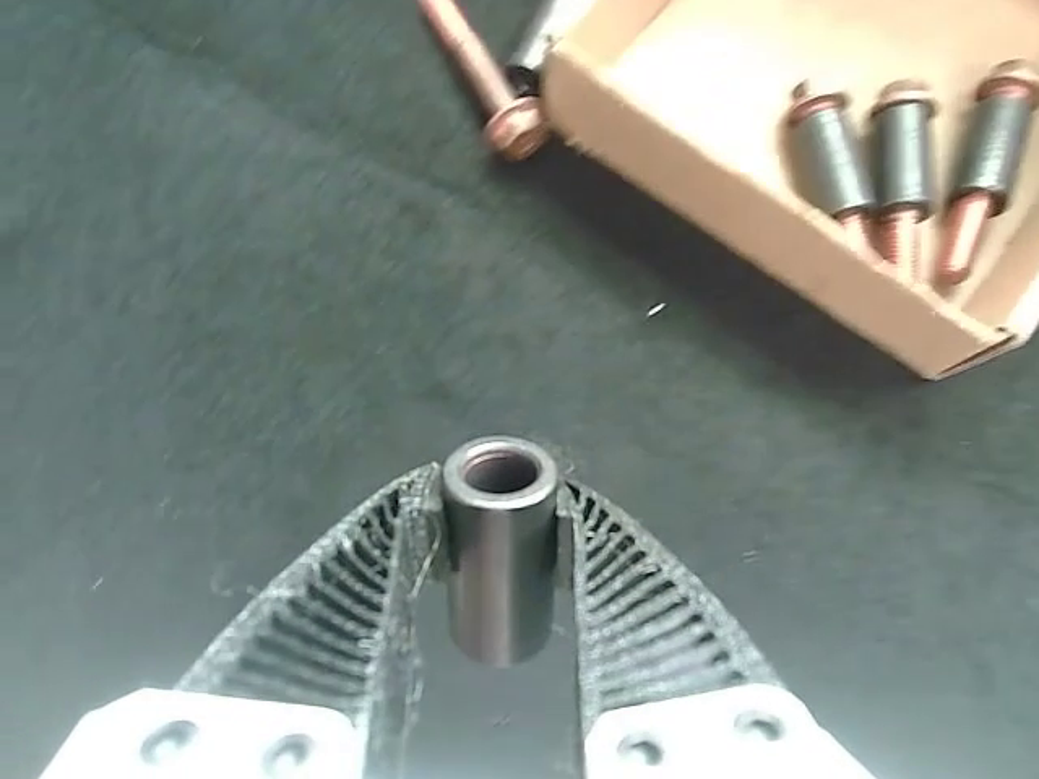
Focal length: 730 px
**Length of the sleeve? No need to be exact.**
close to 42 mm

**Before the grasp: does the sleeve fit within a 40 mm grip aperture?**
yes

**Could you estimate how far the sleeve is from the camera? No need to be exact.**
The sleeve sits about 121 mm away.

